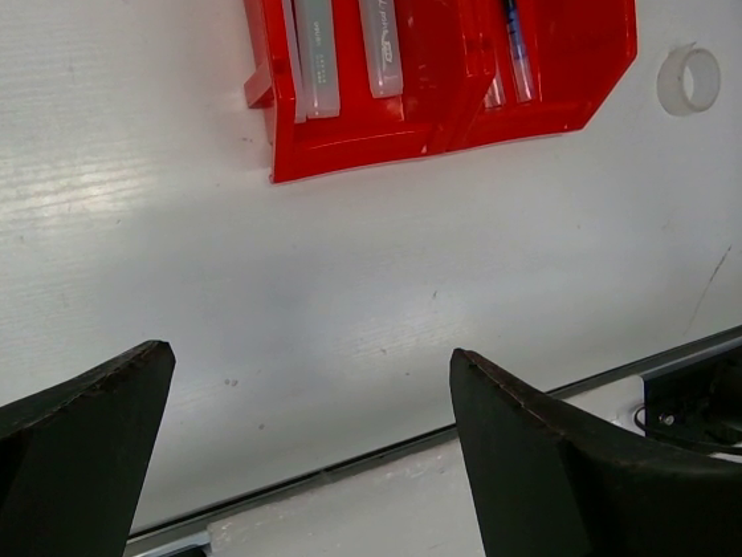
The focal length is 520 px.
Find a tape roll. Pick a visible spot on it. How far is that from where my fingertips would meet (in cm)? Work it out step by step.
Where the fingertips would meet: at (307, 356), depth ≈ 14.9 cm
Tape roll: at (689, 77), depth ≈ 42.9 cm
Forward = object depth - fingertip depth = 42.9 - 14.9 = 28.0 cm
Right of the fingertips ≈ 30.7 cm
Down from the fingertips ≈ -20.0 cm
Straight-line distance = √(forward² + right² + down²) = √(28.0² + 30.7² + (-20.0)²) = 46.1 cm
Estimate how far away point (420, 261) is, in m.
0.39
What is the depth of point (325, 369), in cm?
37.6
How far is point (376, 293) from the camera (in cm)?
38.1
